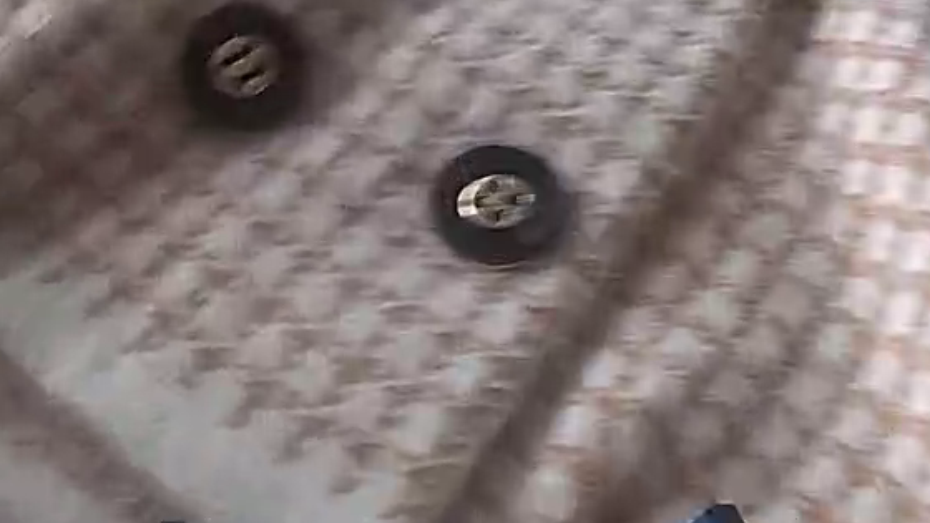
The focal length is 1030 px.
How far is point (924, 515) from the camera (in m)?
0.171
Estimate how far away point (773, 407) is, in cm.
18.6
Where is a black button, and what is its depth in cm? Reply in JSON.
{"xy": [500, 206], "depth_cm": 20.2}
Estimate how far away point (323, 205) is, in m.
0.205
